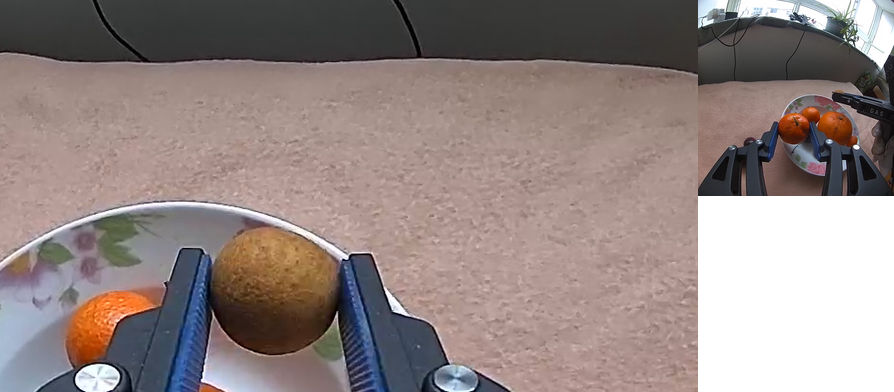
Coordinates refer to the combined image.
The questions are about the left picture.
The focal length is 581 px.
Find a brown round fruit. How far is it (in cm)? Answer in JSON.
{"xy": [277, 303], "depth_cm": 10.7}
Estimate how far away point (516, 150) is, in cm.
20.7
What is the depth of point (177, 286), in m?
0.104
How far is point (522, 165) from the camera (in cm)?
20.3
